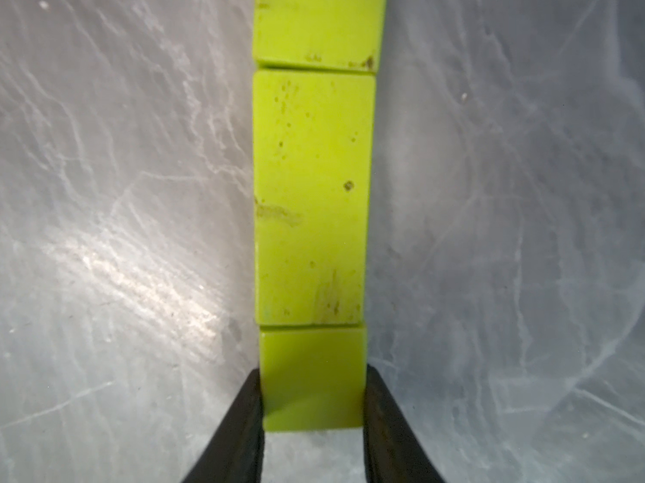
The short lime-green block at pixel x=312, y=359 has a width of 1 in.
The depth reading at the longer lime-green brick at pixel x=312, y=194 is 3 in.
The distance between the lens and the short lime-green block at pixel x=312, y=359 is 3 in.
